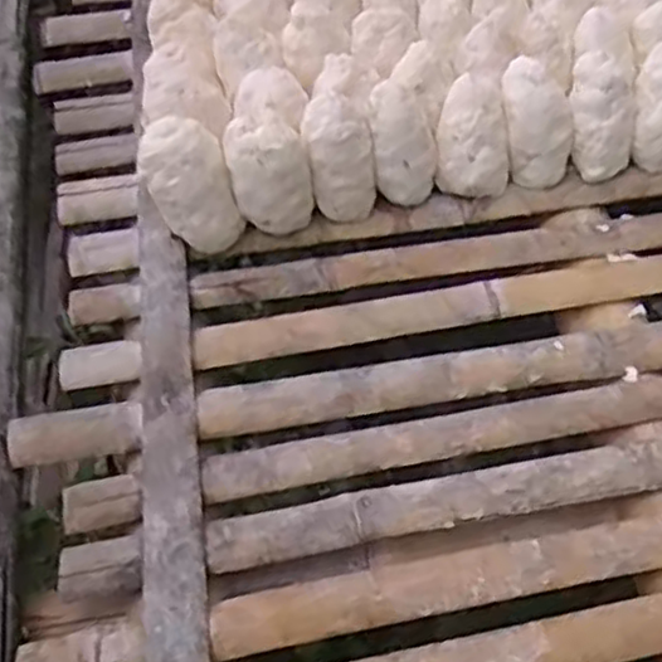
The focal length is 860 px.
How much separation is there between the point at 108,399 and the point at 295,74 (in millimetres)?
377

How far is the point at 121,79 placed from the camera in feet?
3.186

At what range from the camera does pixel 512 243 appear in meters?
0.843

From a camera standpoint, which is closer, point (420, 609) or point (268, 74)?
point (420, 609)

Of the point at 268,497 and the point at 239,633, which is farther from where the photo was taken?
the point at 268,497

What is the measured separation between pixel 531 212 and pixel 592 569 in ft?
1.213

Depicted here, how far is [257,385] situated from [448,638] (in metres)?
0.267

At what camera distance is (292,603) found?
0.651 m

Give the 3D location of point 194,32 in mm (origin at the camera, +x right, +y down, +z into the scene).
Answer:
(-139, -309, 891)

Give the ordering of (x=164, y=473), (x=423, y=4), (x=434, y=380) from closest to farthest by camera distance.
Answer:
(x=164, y=473), (x=434, y=380), (x=423, y=4)

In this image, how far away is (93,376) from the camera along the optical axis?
0.771 meters

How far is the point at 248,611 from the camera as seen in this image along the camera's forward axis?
2.122ft

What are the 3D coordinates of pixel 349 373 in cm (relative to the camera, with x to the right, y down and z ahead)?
(1.8, 3.7, 76.6)

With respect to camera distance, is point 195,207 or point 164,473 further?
point 195,207

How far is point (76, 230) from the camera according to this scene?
2.830 ft

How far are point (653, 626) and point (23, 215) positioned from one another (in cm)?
69.0

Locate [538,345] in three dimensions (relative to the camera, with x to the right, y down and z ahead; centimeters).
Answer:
(19.0, 1.3, 77.2)

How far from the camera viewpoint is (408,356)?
30.61 inches

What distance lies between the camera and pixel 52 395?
0.762 m

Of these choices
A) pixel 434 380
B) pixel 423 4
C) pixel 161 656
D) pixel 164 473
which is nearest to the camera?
pixel 161 656

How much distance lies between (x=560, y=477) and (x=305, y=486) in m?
0.213

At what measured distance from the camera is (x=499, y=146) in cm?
82.9

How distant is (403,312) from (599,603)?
1.002 feet
